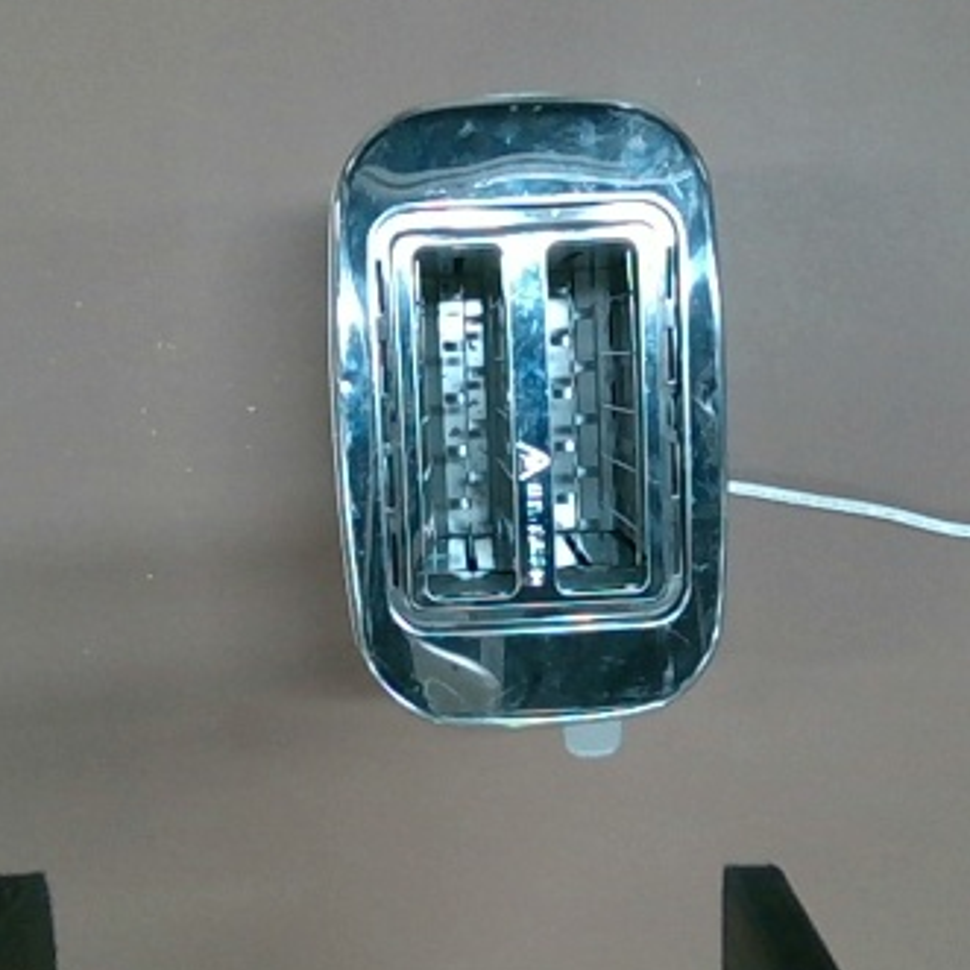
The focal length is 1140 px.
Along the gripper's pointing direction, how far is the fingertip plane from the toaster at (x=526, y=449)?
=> 11.4 inches
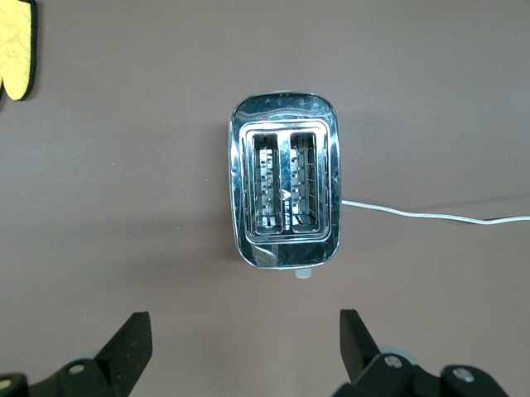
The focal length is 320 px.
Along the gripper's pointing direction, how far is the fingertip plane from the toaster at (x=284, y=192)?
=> 11.4 inches
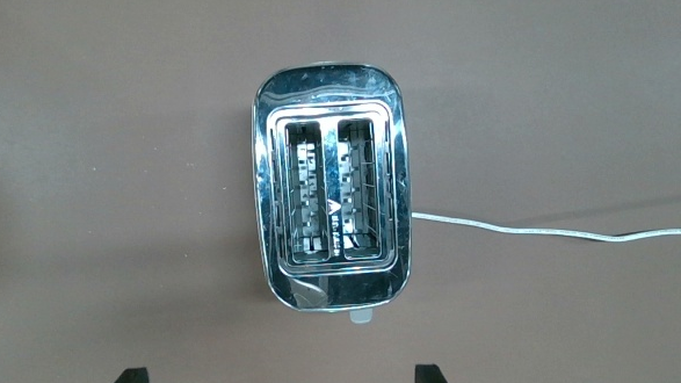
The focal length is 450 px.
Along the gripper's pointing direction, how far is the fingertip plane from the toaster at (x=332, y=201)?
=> 11.2 inches
